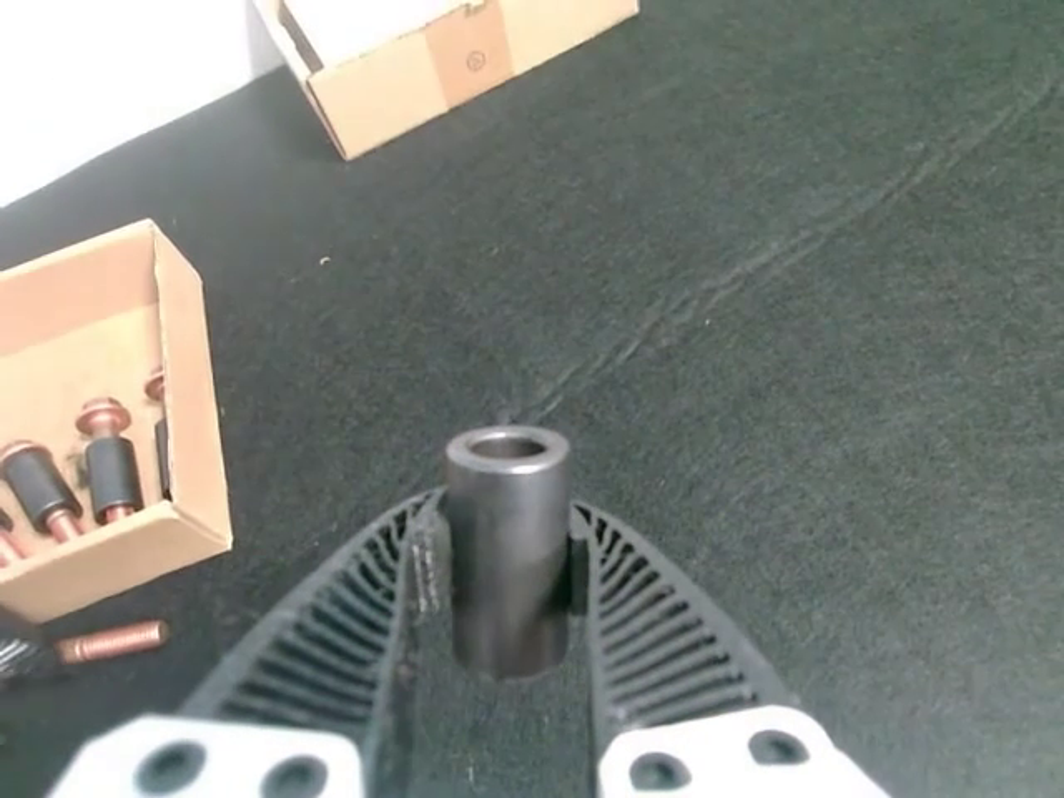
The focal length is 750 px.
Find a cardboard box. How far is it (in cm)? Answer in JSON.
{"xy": [105, 308], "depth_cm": 36.2}
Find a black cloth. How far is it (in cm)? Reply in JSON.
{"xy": [743, 245], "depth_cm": 33.1}
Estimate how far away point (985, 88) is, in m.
0.35
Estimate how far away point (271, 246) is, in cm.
38.3
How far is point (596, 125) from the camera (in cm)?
38.8
